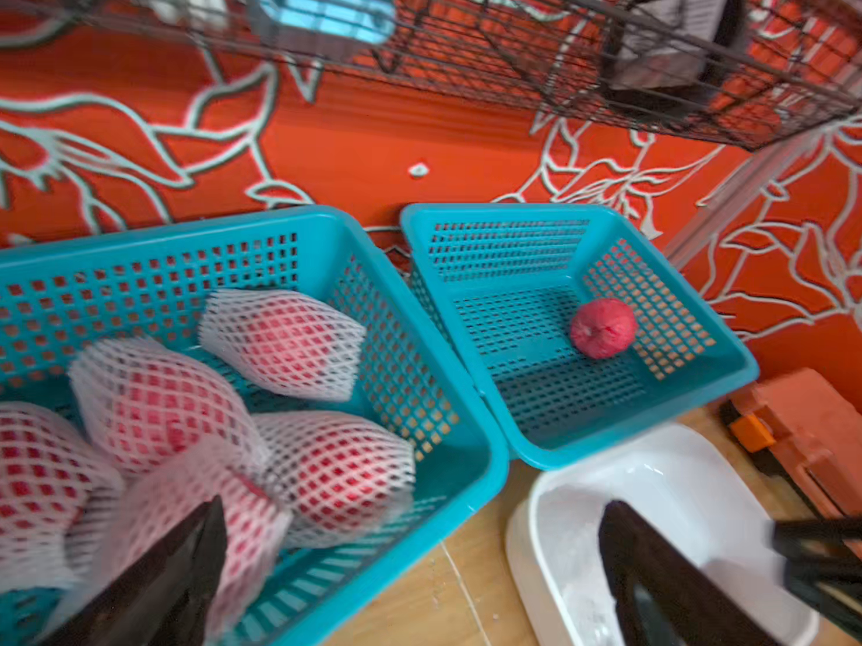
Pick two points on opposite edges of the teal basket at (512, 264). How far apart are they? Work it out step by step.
Real size ≈ 25.9 cm
Edge pixels: (509, 204), (646, 427)
Size in the image = √((646 - 509)² + (427 - 204)²) = 262 px
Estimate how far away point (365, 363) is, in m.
0.35
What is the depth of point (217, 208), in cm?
35.0
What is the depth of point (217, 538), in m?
0.09
